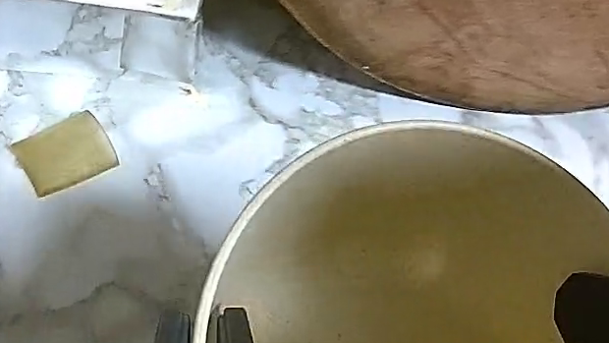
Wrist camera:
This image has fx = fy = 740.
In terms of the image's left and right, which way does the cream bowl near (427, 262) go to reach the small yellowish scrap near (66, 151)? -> left
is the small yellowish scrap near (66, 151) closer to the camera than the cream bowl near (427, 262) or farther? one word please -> farther
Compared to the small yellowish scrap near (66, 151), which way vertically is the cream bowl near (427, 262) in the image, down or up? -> down
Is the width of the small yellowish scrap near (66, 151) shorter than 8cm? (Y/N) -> Y
